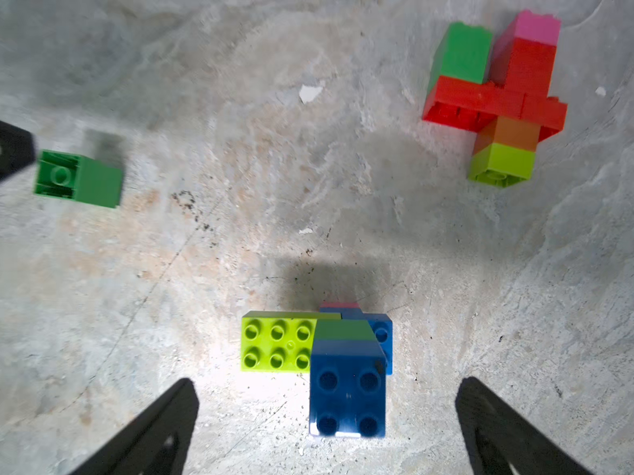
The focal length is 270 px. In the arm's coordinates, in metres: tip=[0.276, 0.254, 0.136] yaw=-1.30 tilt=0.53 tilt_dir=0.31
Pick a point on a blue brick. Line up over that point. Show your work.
Blue brick: pixel (347, 409)
Where the gripper would land: (323, 374)
Error right in the image ≈ 0.010 m
Error up in the image ≈ -0.013 m
Image right, in the arm's axes = (cos(yaw), sin(yaw)) = (cos(-1.30), sin(-1.30)) = (0.267, -0.964)
Image up, in the arm's axes = (-sin(yaw), cos(yaw)) = (0.964, 0.267)
Move = error right × image right + error up × image up = 0.010 × (0.267, -0.964) + (-0.013) × (0.964, 0.267) = (-0.010, -0.013) m
Target = tip + move = (0.276, 0.254) + (-0.010, -0.013) = (0.266, 0.241) m
Length of the move = √((-0.010)² + (-0.013)²) = 0.016 m
Lined up to begin with (within 0.02 m)? 0.016 < 0.02, so yes
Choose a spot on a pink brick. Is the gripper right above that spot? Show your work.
Pink brick: pixel (535, 27)
Where the gripper would land: (323, 374)
Error right in the image ≈ 0.160 m
Error up in the image ≈ 0.209 m
Image right, in the arm's axes = (cos(yaw), sin(yaw)) = (cos(-1.30), sin(-1.30)) = (0.267, -0.964)
Image up, in the arm's axes = (-sin(yaw), cos(yaw)) = (0.964, 0.267)
Move = error right × image right + error up × image up = 0.160 × (0.267, -0.964) + 0.209 × (0.964, 0.267) = (0.244, -0.098) m
Target = tip + move = (0.276, 0.254) + (0.244, -0.098) = (0.520, 0.156) m
Length of the move = √(0.244² + (-0.098)²) = 0.263 m
Lined up (within 0.02 m)? 0.263 ≥ 0.02, so no
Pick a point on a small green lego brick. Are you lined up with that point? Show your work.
Small green lego brick: pixel (73, 176)
Where the gripper would land: (323, 374)
Error right in the image ≈ -0.187 m
Error up in the image ≈ 0.100 m
Image right, in the arm's axes = (cos(yaw), sin(yaw)) = (cos(-1.30), sin(-1.30)) = (0.267, -0.964)
Image up, in the arm's axes = (-sin(yaw), cos(yaw)) = (0.964, 0.267)
Move = error right × image right + error up × image up = -0.187 × (0.267, -0.964) + 0.100 × (0.964, 0.267) = (0.046, 0.207) m
Target = tip + move = (0.276, 0.254) + (0.046, 0.207) = (0.322, 0.461) m
Length of the move = √(0.046² + 0.207²) = 0.212 m
Lined up (within 0.02 m)? 0.212 ≥ 0.02, so no
